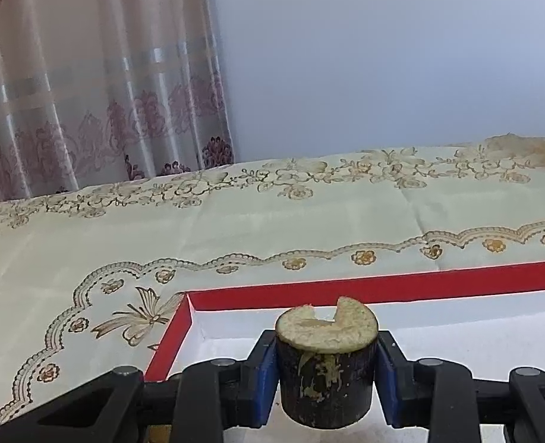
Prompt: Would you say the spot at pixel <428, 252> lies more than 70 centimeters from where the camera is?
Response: No.

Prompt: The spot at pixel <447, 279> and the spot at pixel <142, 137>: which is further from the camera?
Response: spot at pixel <142, 137>

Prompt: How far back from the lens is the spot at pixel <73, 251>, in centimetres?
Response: 41.4

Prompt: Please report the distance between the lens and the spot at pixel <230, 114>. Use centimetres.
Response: 128.2

